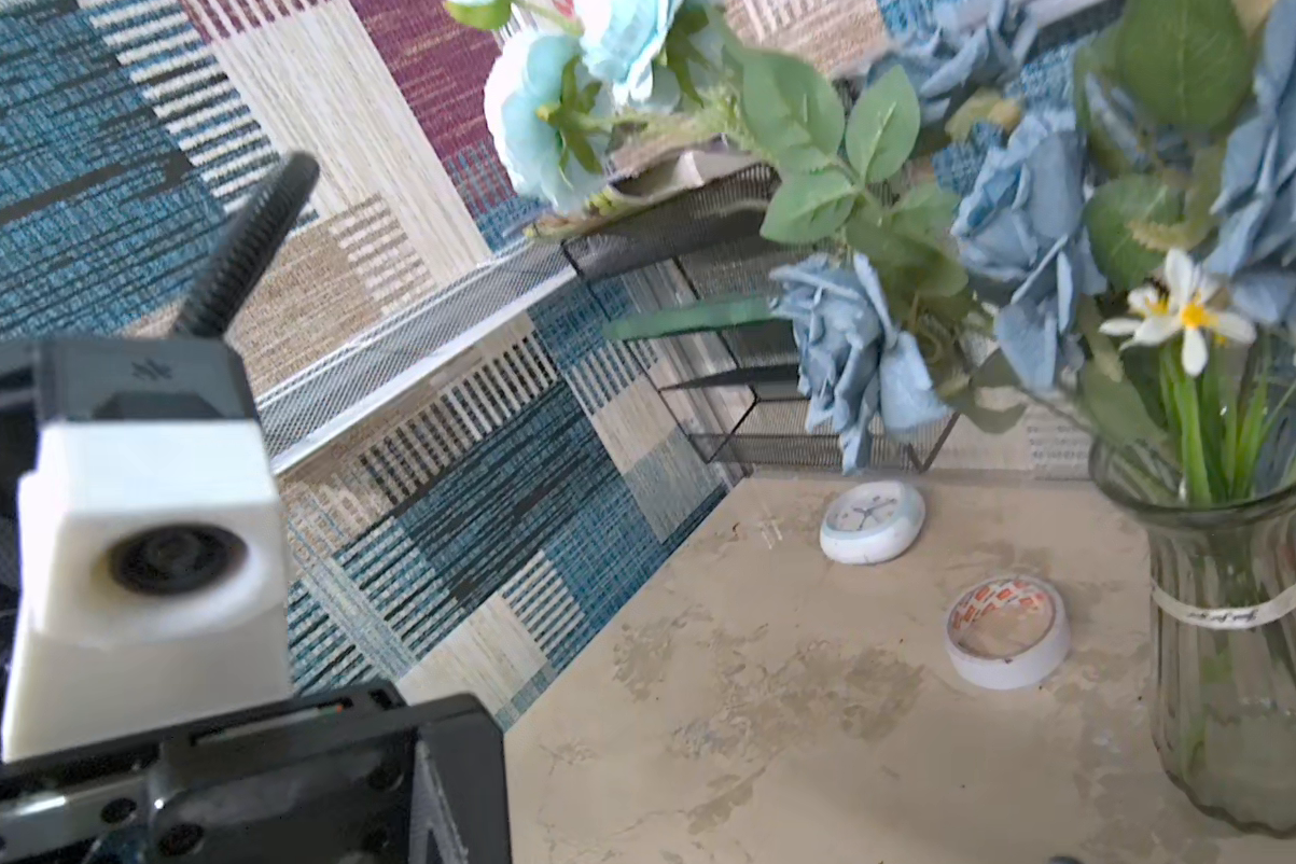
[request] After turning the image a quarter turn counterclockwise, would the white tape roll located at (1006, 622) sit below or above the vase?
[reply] Below
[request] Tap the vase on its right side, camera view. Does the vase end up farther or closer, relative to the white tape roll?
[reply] Closer
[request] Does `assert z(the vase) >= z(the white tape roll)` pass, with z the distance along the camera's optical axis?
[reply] No
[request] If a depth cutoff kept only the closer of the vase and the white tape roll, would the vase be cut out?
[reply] No
